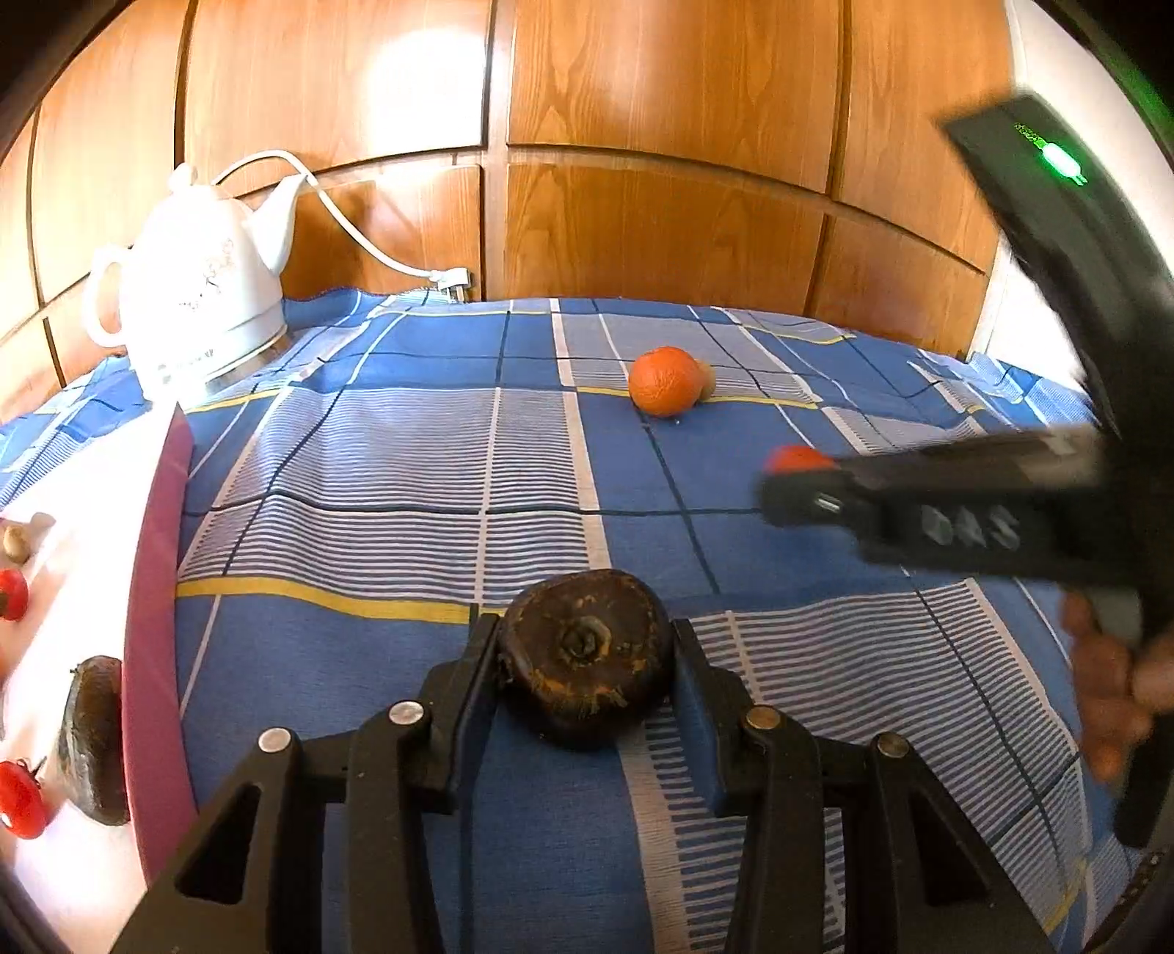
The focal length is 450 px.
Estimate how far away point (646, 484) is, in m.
0.188
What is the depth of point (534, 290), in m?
0.436
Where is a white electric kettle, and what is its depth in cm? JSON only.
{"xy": [218, 326], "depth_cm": 22.5}
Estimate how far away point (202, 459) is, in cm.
18.2
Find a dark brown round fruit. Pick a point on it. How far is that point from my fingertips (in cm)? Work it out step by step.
Where the fingertips would meet: pixel (582, 628), depth ≈ 13.1 cm
Dark brown round fruit: pixel (585, 643), depth ≈ 10.0 cm
Ahead = object depth - fingertip depth = 10.0 - 13.1 = -3.1 cm
Right of the fingertips ≈ 0.1 cm
Down from the fingertips ≈ -0.4 cm
Distance = √(ahead² + right² + down²) = √((-3.1)² + 0.1² + (-0.4)²) = 3.1 cm
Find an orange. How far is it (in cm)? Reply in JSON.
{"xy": [666, 382], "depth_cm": 22.0}
